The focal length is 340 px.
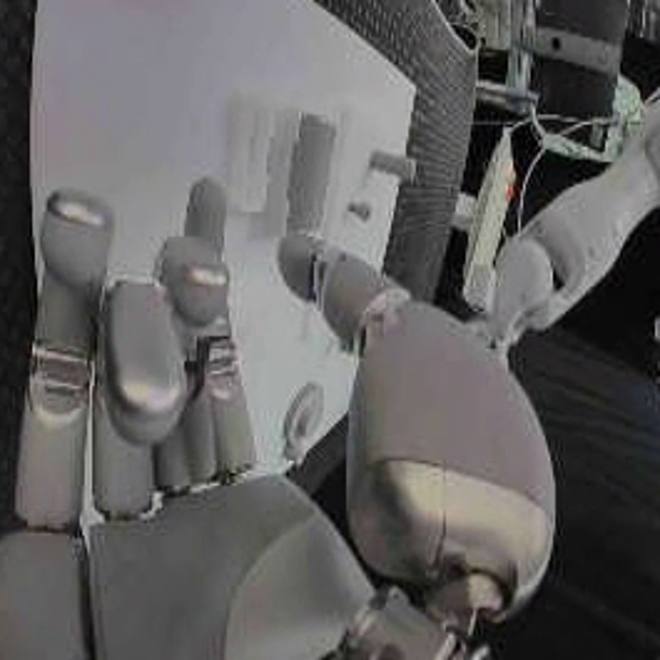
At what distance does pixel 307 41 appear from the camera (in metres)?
0.194

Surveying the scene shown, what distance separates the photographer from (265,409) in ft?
1.027

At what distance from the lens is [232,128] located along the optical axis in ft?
0.563

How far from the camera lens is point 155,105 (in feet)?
0.426

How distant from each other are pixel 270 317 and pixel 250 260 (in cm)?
5.3

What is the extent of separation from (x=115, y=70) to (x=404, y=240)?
0.440m

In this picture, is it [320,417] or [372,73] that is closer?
[372,73]

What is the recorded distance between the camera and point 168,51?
4.87 inches

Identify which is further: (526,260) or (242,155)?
(526,260)

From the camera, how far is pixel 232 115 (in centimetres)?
16.8

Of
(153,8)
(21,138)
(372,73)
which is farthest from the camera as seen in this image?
(372,73)

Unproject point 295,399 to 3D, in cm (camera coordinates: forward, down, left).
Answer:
(35.7, 6.0, 3.6)

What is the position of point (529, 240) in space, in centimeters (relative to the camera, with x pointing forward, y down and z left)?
(43.2, -9.2, -28.3)

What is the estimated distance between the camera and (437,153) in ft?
1.671

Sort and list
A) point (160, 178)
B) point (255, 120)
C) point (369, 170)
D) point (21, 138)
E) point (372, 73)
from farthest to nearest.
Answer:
point (369, 170)
point (372, 73)
point (255, 120)
point (160, 178)
point (21, 138)

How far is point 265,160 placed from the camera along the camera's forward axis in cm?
19.8

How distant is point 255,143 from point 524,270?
15.05 inches

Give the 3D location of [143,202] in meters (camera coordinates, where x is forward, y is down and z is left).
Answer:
(0.143, -0.050, 0.091)

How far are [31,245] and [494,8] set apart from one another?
1.538 meters

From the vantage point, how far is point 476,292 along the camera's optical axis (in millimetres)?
432

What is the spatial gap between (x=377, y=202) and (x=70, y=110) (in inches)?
12.06

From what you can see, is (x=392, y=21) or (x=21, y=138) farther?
(x=392, y=21)

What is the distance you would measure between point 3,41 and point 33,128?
0.032 meters
